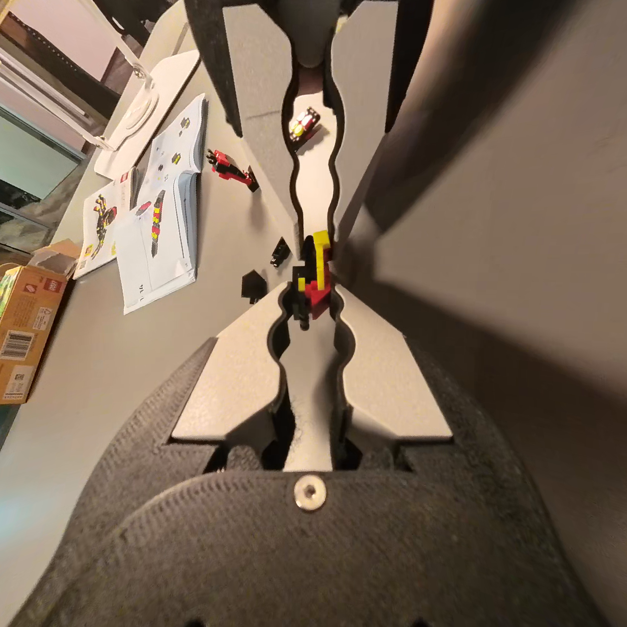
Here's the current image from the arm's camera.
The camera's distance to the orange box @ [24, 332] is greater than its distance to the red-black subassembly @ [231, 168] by 4.1 inches.
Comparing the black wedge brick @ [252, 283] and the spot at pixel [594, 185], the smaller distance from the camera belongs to the spot at pixel [594, 185].
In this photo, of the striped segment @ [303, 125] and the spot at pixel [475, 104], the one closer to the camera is the spot at pixel [475, 104].
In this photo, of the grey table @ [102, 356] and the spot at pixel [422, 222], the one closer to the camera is the spot at pixel [422, 222].
